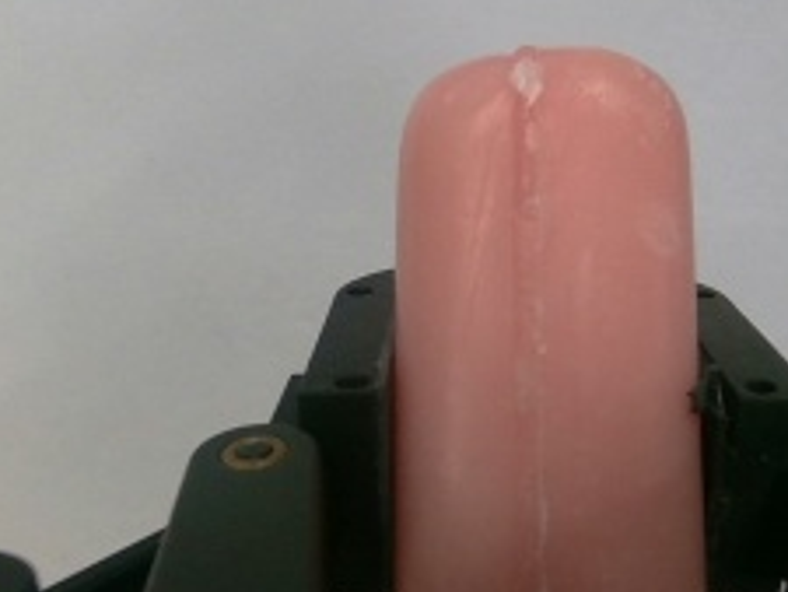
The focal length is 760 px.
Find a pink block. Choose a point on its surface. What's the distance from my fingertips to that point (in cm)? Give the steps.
Where the fingertips would meet: at (510, 321), depth ≈ 10.8 cm
Pink block: at (509, 530), depth ≈ 7.6 cm
Forward = object depth - fingertip depth = 7.6 - 10.8 = -3.2 cm
Right of the fingertips ≈ -0.1 cm
Down from the fingertips ≈ 2.2 cm
Distance = √(forward² + right² + down²) = √((-3.2)² + (-0.1)² + 2.2²) = 3.9 cm
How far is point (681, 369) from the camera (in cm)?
8.0
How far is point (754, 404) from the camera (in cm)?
7.7
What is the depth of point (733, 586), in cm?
8.3
